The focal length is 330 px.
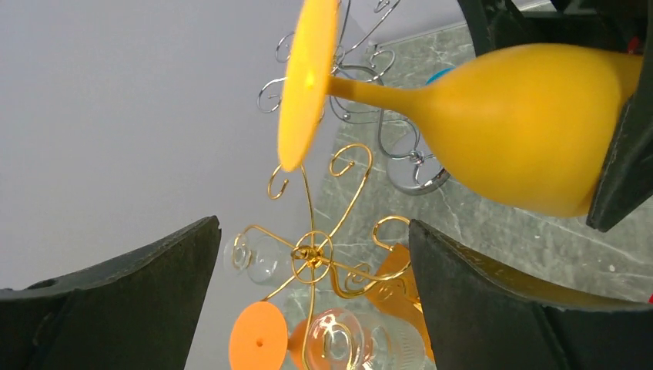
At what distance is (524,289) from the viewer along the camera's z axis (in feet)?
0.24

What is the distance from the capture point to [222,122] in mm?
643

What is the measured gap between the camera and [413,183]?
668 mm

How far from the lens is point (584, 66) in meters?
0.14

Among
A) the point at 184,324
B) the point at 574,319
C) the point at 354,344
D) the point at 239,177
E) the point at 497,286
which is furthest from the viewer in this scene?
the point at 239,177

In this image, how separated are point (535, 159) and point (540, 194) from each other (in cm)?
2.4

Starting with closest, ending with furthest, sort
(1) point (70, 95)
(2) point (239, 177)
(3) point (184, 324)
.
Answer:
(3) point (184, 324) < (1) point (70, 95) < (2) point (239, 177)

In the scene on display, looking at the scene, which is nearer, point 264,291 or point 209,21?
point 209,21

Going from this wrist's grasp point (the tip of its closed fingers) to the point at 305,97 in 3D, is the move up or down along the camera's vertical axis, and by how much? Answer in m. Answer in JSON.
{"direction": "up", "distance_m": 0.050}

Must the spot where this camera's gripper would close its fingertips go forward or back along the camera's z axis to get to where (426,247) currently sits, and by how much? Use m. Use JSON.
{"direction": "back", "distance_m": 0.026}

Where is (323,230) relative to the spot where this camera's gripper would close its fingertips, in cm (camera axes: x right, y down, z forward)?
(0.0, 8.4, 63.6)

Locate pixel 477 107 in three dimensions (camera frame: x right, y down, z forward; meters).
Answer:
(0.065, -0.034, 0.142)

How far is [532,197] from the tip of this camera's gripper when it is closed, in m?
0.11

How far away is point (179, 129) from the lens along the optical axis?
0.58 metres

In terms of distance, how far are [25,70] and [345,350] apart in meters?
0.52

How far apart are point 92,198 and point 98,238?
6.2cm

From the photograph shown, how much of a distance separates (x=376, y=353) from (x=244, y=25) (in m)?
0.64

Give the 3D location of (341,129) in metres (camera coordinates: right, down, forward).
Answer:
(0.042, -0.154, 0.887)

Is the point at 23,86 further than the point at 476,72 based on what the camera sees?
Yes

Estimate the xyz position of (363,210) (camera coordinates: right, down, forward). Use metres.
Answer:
(0.085, 0.051, 0.736)

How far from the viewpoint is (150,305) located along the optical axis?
9.2 cm

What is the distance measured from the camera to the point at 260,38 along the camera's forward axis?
697mm

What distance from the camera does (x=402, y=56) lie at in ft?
2.81

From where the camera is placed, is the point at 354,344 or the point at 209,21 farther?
the point at 209,21

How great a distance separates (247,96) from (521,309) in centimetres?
68.0

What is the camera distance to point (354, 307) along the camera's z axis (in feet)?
2.15

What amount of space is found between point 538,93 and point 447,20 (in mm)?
806
